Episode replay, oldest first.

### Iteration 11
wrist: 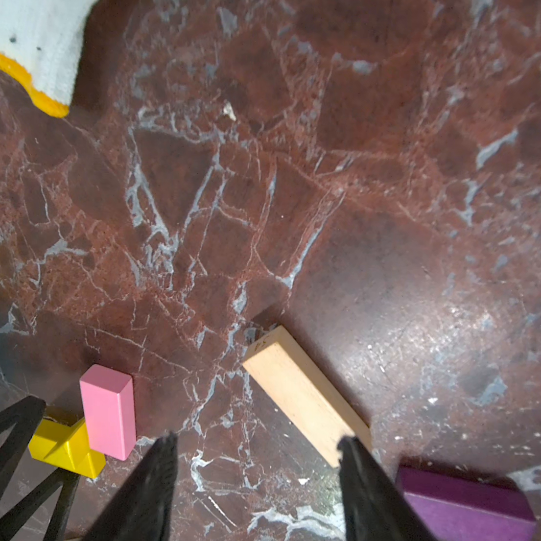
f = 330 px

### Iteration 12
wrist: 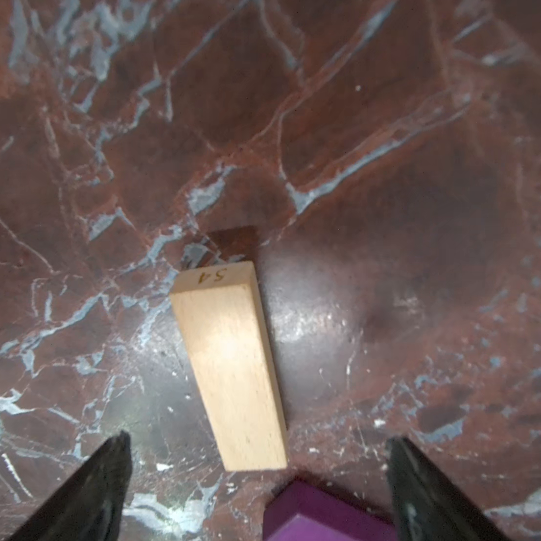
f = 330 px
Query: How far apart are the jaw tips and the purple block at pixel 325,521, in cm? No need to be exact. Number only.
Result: 7
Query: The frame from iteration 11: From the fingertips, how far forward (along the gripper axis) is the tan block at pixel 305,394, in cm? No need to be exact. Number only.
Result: 6
